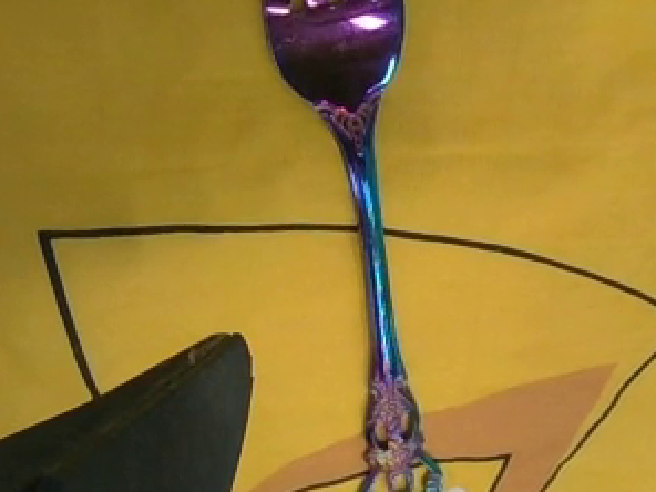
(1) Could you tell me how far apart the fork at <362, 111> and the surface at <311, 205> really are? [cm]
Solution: Around 2.2 cm, point to point.
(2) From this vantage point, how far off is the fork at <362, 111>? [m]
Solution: Looks like 0.173 m.
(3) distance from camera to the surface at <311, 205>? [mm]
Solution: Looks like 182 mm.
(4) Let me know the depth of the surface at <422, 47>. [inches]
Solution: The camera is 6.7 in from the surface at <422, 47>.
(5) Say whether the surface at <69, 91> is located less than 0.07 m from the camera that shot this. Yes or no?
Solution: no
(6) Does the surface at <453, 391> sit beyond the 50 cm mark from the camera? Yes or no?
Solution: no
